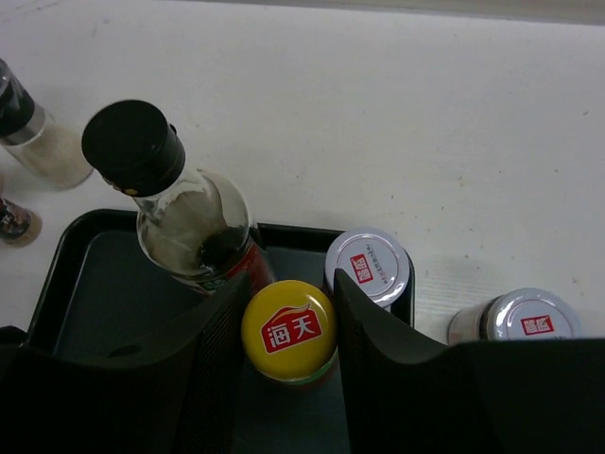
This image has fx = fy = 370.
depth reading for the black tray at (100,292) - 365 millimeters
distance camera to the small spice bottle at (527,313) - 256 millimeters
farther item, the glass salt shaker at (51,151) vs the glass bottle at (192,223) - the glass salt shaker
